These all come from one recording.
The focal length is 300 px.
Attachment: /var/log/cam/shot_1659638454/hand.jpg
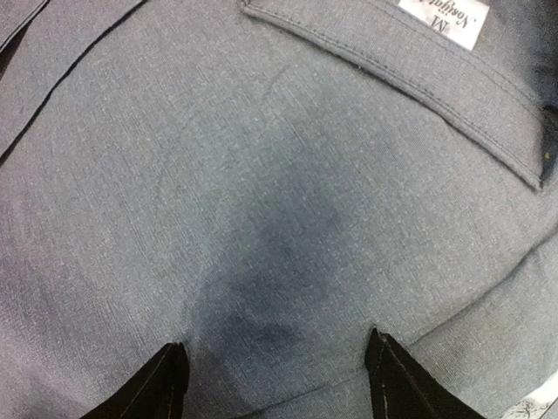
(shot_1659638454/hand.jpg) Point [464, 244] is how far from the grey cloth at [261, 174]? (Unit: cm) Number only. 7.6
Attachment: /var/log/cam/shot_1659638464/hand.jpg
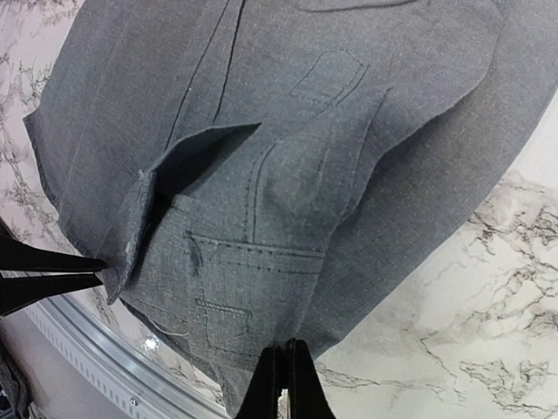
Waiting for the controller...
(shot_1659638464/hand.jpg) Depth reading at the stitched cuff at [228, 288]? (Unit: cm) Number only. 9.2
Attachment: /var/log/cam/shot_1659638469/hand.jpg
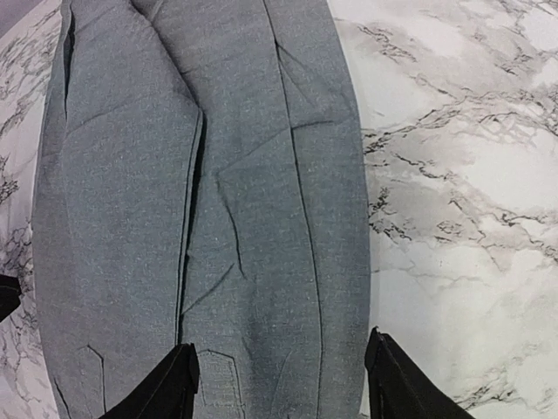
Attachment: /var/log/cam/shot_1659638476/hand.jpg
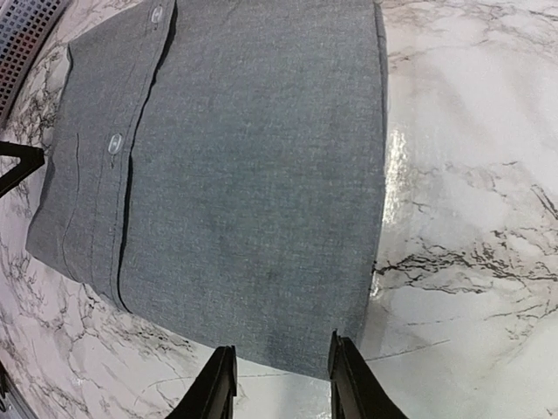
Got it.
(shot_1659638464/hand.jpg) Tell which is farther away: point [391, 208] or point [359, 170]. point [391, 208]
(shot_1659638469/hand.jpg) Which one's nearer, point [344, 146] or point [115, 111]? point [344, 146]
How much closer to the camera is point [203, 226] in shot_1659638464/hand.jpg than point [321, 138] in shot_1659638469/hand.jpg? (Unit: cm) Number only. 6.1
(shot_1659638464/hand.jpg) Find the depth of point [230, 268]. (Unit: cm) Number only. 9.1
